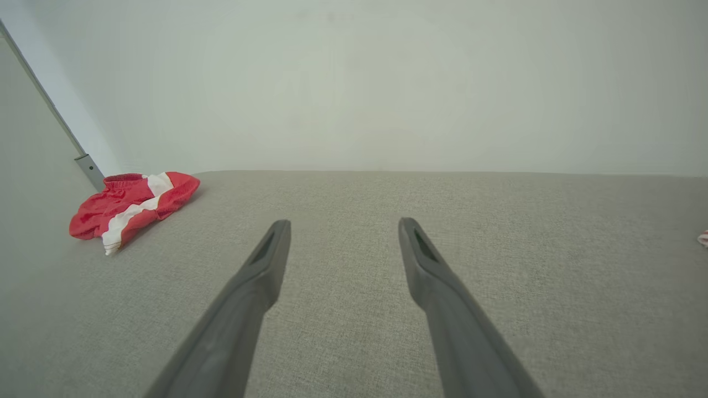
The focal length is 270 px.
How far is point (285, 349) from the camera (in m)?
0.214
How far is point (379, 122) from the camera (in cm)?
58.1
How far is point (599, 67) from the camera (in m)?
0.412
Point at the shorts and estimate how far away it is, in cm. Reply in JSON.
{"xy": [133, 204], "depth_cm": 44.3}
